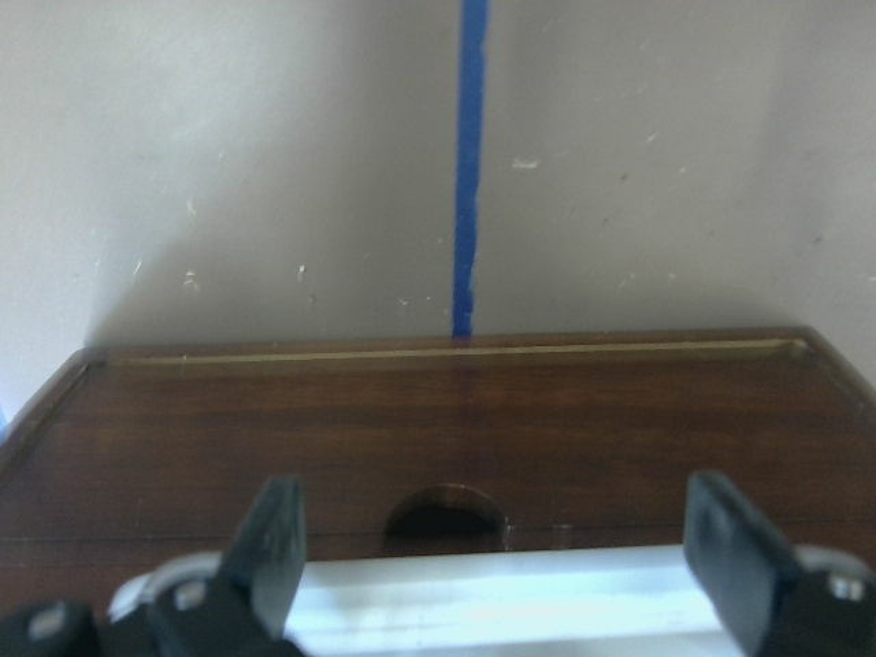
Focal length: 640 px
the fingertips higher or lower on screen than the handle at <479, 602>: higher
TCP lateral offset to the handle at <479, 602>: left: 0.002 m
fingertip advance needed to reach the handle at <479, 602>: 0.038 m
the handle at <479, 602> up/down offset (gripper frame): down: 0.060 m
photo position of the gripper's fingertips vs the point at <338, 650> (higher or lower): higher
